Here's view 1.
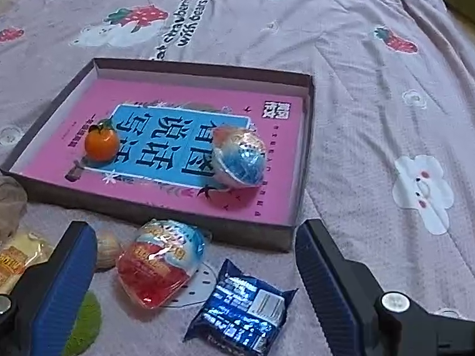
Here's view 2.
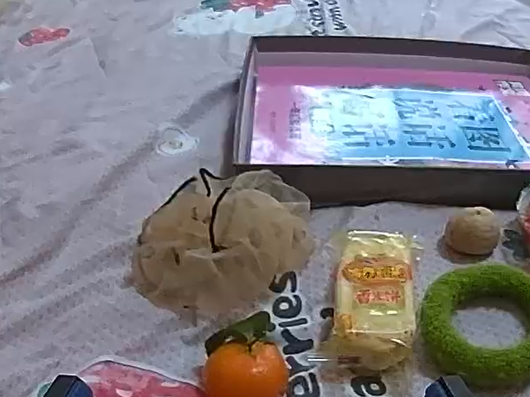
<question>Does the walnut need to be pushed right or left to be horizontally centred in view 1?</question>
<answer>right</answer>
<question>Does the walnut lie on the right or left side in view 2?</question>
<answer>right</answer>
